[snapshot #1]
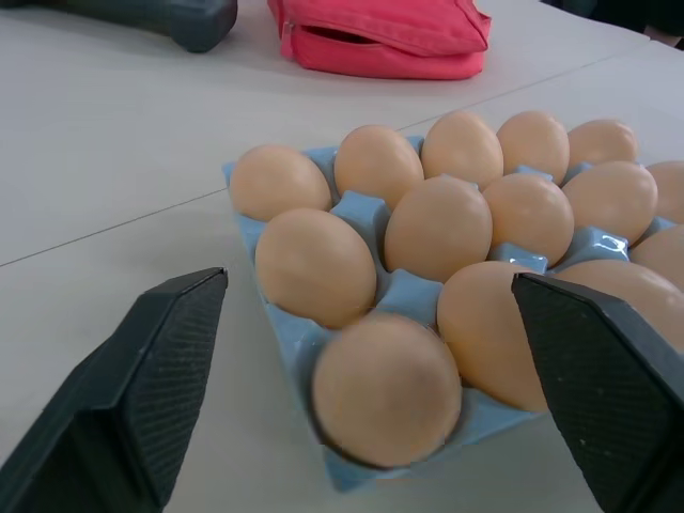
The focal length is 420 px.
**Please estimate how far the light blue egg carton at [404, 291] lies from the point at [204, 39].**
about 31.0 cm

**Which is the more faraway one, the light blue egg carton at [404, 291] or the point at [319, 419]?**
the light blue egg carton at [404, 291]

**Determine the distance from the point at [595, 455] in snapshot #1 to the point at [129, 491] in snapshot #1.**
about 7.5 cm

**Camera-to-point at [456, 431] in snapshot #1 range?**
about 11.5 cm

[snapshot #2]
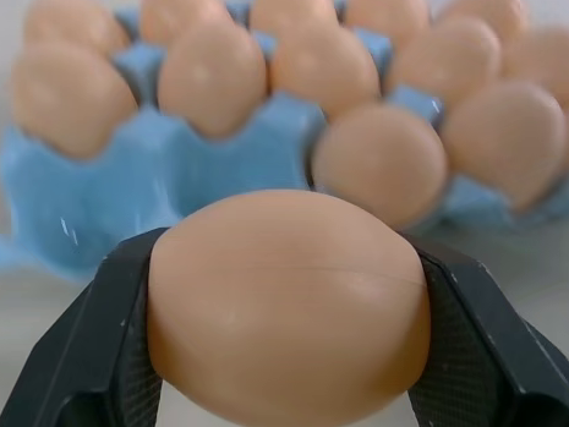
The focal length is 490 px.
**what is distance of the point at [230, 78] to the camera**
about 17.1 cm

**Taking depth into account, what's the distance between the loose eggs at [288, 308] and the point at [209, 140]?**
about 11.4 cm

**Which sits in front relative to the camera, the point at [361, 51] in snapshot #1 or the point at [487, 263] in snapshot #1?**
the point at [487, 263] in snapshot #1

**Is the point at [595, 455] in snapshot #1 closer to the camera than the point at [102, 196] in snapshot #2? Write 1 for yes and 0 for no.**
1

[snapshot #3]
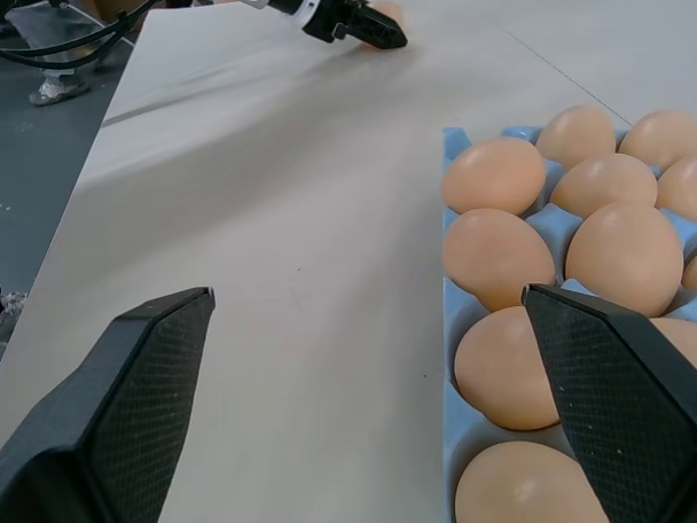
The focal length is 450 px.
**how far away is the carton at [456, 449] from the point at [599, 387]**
about 7.9 cm

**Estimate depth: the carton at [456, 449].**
about 14.2 cm

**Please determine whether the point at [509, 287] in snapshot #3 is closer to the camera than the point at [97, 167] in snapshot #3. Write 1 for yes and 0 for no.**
1

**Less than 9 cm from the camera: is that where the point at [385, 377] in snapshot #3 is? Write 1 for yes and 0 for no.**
0

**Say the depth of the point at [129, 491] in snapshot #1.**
about 6.2 cm

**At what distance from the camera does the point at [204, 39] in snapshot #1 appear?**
about 34.4 cm

